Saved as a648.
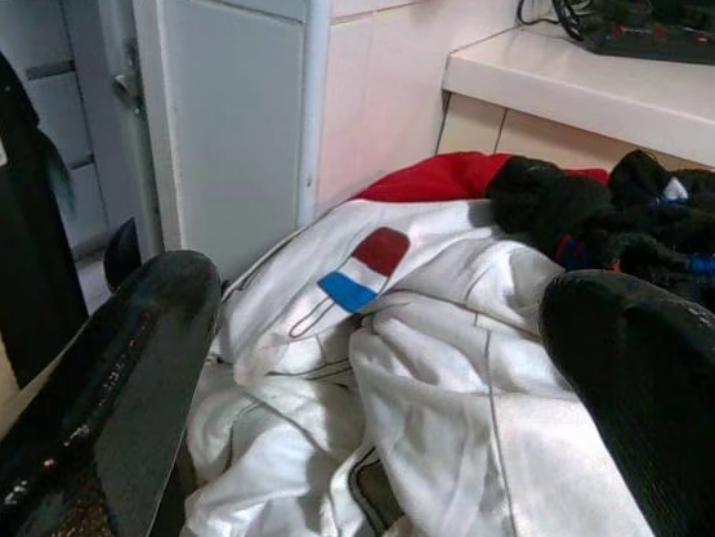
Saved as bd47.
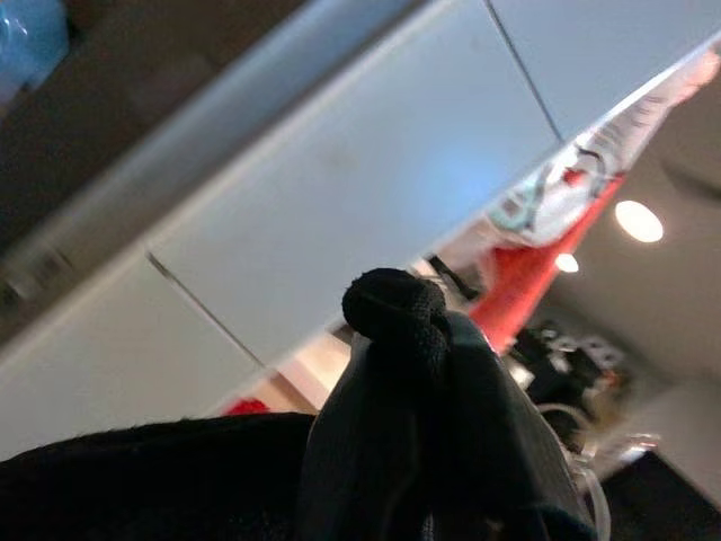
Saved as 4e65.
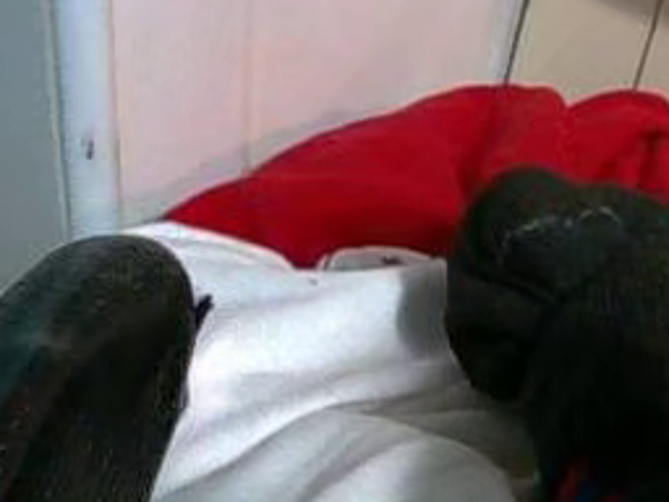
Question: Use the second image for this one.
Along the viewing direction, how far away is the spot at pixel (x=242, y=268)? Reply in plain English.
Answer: Relative to the camera, the spot at pixel (x=242, y=268) sits at a depth of 32.8 cm.

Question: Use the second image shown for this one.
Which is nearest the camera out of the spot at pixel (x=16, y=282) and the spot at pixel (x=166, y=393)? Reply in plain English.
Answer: Of the spot at pixel (x=16, y=282) and the spot at pixel (x=166, y=393), nearest the camera position is the spot at pixel (x=16, y=282).

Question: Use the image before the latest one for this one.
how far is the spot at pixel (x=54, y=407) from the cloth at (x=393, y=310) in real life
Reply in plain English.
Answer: A string stretched from the cloth at (x=393, y=310) to the spot at pixel (x=54, y=407) would measure 36.7 cm.

